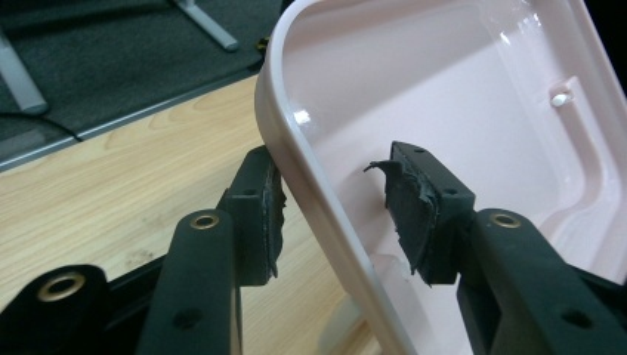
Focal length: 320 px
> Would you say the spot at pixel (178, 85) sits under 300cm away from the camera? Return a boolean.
true
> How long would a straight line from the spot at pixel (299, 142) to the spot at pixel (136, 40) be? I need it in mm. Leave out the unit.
1611
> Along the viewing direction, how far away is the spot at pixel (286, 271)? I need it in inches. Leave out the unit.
9.7
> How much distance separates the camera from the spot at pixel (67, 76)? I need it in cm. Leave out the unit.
118.8
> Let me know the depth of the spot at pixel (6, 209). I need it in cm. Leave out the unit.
23.2
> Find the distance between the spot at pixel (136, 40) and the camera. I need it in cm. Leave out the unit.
137.9
